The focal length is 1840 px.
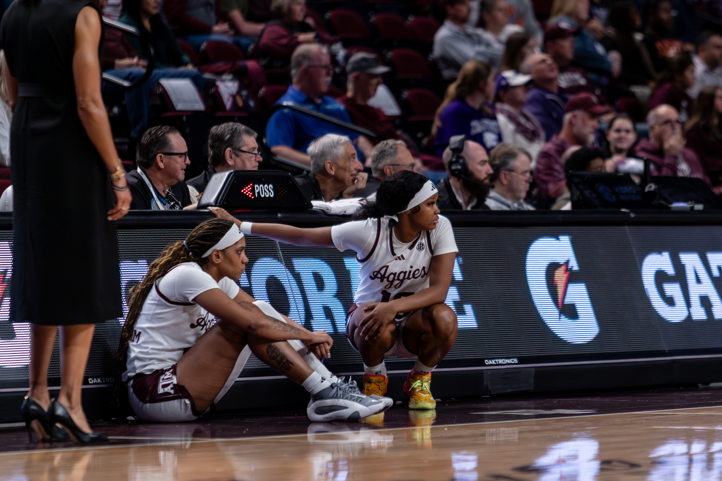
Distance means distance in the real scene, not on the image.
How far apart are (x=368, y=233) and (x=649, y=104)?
14.4 meters

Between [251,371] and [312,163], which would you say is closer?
[251,371]

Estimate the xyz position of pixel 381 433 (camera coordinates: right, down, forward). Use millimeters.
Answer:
(86, 831, 7902)

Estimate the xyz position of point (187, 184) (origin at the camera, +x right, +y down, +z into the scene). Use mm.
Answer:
(-1145, -368, 12172)

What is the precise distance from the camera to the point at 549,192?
16.2 metres

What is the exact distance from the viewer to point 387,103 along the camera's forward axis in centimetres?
1972

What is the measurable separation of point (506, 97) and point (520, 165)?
4.98m

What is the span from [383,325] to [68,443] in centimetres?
242

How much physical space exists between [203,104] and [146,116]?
2.14 ft

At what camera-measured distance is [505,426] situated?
8.20 metres

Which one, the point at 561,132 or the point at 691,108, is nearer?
the point at 561,132

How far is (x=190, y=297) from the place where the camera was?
8.68m

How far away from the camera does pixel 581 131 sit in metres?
17.4

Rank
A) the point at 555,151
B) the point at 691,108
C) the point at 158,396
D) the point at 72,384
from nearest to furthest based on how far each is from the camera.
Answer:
1. the point at 72,384
2. the point at 158,396
3. the point at 555,151
4. the point at 691,108

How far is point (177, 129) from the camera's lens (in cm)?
1352

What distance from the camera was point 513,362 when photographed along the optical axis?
10.8m

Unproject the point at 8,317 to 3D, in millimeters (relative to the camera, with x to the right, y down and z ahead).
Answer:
(-1739, 379, 9070)

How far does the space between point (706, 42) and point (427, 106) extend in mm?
6978

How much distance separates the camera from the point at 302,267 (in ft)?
34.0

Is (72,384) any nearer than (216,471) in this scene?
No

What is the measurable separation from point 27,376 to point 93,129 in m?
2.08

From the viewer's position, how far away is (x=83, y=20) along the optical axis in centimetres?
725

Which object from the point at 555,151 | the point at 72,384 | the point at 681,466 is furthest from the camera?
the point at 555,151
